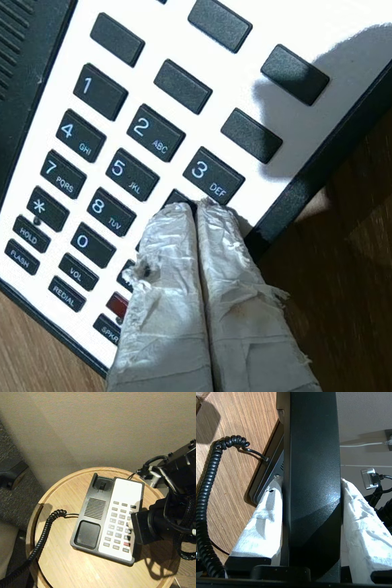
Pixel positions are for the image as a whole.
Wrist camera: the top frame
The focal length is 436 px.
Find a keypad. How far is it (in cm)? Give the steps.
Position in the image: (128, 168)
Endpoints: (112, 160), (152, 190)
Span in the image = √((152 - 112)² + (190 - 160)²) = 50 px
Actual span ≈ 1.5 cm
Distance from the camera = focal length · actual span / span in the image = 436 · 1.5 / 50 = 13.1 cm
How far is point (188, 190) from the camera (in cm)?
11.8
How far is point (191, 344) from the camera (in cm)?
8.3
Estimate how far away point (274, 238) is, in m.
0.114
